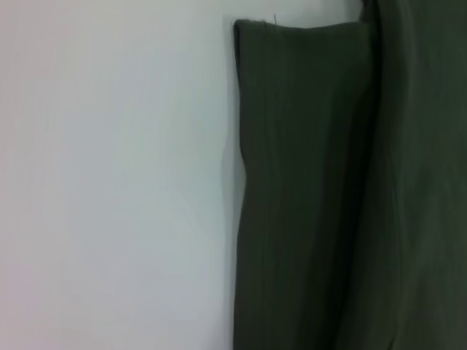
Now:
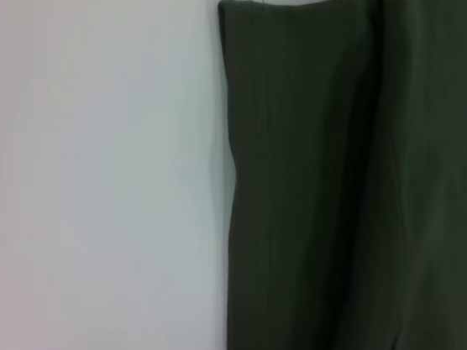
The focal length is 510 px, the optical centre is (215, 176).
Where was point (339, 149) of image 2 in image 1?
[341, 163]
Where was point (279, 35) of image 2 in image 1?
[288, 55]
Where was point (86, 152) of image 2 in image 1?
[112, 155]
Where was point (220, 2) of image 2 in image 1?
[236, 21]
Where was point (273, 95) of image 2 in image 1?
[282, 110]
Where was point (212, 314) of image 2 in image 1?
[222, 313]
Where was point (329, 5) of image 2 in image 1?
[334, 29]
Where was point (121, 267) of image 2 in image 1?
[141, 264]
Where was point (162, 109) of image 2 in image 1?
[181, 118]
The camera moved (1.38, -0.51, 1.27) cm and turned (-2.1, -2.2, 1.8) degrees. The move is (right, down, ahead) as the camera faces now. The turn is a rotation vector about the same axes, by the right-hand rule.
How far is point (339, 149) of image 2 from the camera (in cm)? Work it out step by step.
Match in image 1: (341, 163)
Lens distortion: small
Without the rotation = (341, 163) rotated by (2.1, 2.2, -1.8) degrees = (361, 140)
Shift in x = 361 - 339 = 22 px
Pixels from centre = 361 - 215 = 146 px
Depth = (focal length * move right - pixels from centre * move ahead) / shift = (510 * 1.38 - 146 * 1.27) / 22 = (703.8 - 185.42) / 22 = 518.38 / 22 = 23.6 cm
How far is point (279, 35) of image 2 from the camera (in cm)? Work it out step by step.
Match in image 1: (288, 55)
Lens distortion: small
Without the rotation = (288, 55) rotated by (2.1, 2.2, -1.8) degrees = (305, 32)
Shift in x = 305 - 279 = 26 px
Pixels from centre = 305 - 215 = 90 px
Depth = (focal length * move right - pixels from centre * move ahead) / shift = (510 * 1.38 - 90 * 1.27) / 26 = (703.8 - 114.3) / 26 = 589.5 / 26 = 22.7 cm
